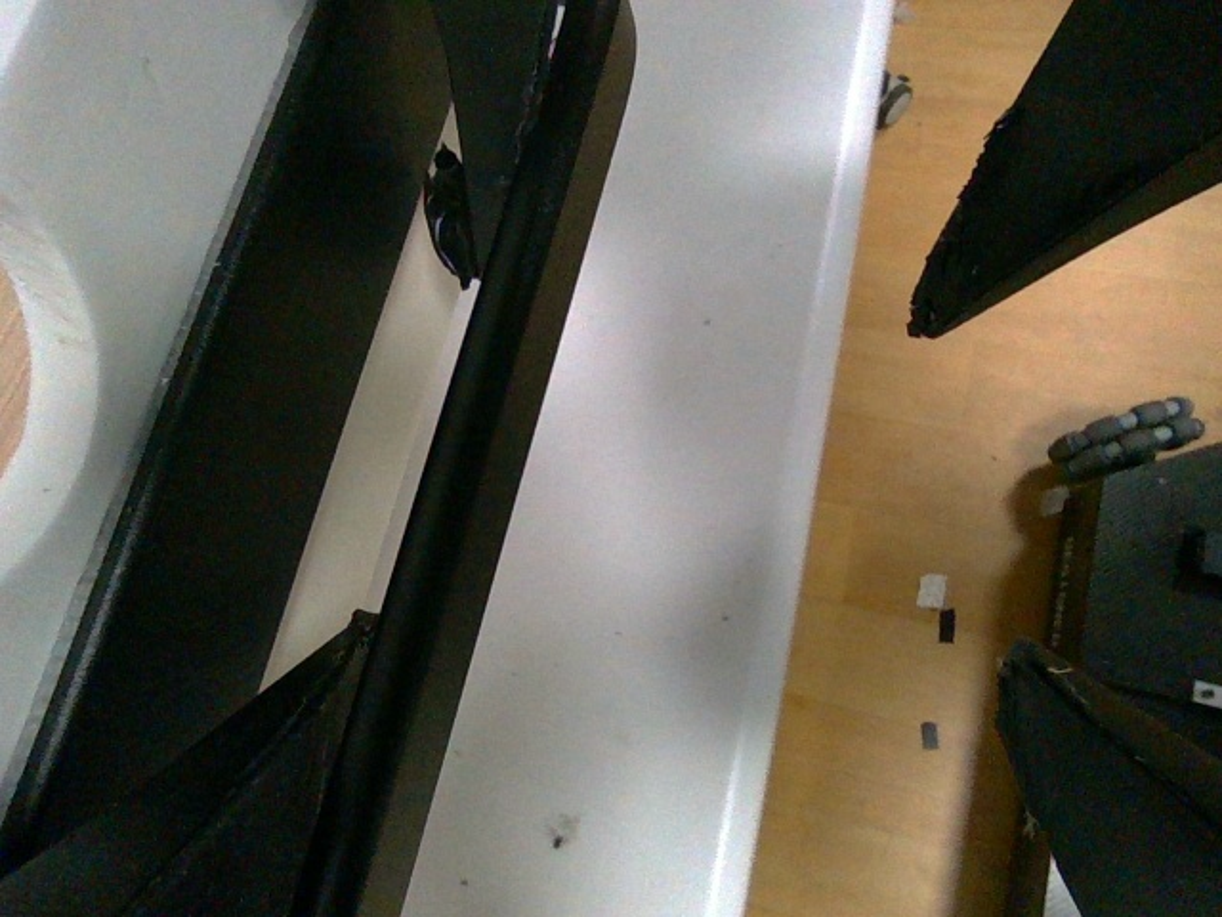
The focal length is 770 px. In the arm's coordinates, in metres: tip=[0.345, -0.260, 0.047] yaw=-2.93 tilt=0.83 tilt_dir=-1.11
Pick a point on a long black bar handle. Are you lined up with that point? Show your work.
Long black bar handle: at (480, 383)
Spot straight below the gripper: (746, 660)
Offset right in the image ≈ -0.018 m
Offset up in the image ≈ 0.026 m
Image right, in the arm's axes = (cos(yaw), sin(yaw)) = (cos(-2.93), sin(-2.93)) = (-0.978, -0.210)
Image up, in the arm's axes = (-sin(yaw), cos(yaw)) = (0.210, -0.978)
Move = offset right × image right + offset up × image up = -0.018 × (-0.978, -0.210) + 0.026 × (0.210, -0.978) = (0.023, -0.022) m
Target = tip + move = (0.345, -0.260) + (0.023, -0.022) = (0.368, -0.282) m
Distance to move = √(0.023² + (-0.022)²) = 0.032 m
Lined up (within 0.02 m)? 0.032 ≥ 0.02, so no
